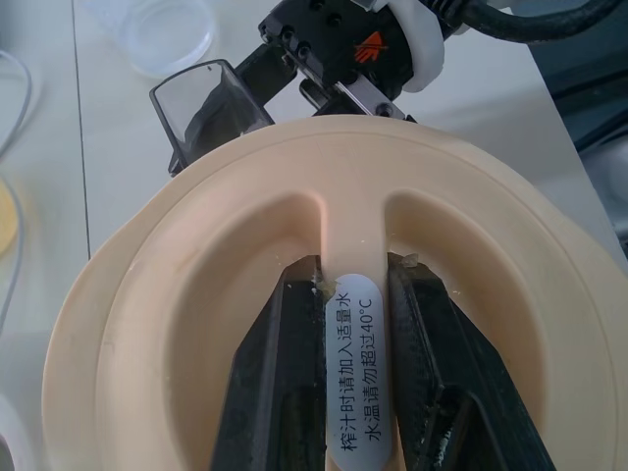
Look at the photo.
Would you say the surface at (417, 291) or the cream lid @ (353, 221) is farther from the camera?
the cream lid @ (353, 221)
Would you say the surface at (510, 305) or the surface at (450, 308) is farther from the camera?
the surface at (510, 305)
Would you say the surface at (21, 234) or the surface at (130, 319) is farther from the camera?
the surface at (21, 234)
